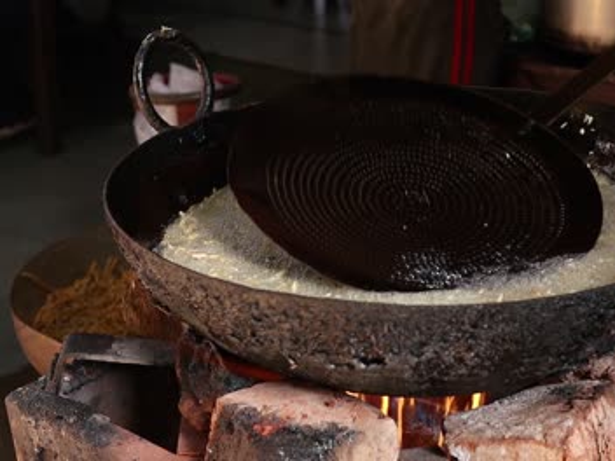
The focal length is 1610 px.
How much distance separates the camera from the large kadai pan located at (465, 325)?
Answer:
Estimated at 137.1 centimetres.
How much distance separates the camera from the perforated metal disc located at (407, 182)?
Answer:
Estimated at 162.0 centimetres.
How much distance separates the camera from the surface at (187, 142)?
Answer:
Estimated at 172.7 centimetres.
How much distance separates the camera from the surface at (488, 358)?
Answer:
Estimated at 140.3 centimetres.
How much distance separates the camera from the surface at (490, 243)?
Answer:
Estimated at 155.6 centimetres.
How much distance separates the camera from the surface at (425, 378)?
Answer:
Estimated at 141.8 centimetres.
